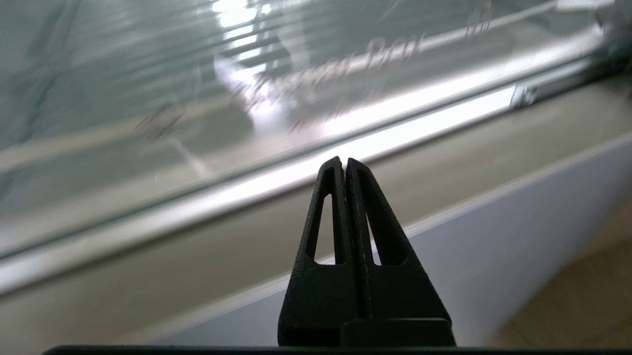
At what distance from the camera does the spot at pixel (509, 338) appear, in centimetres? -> Roughly 82.8 centimetres.
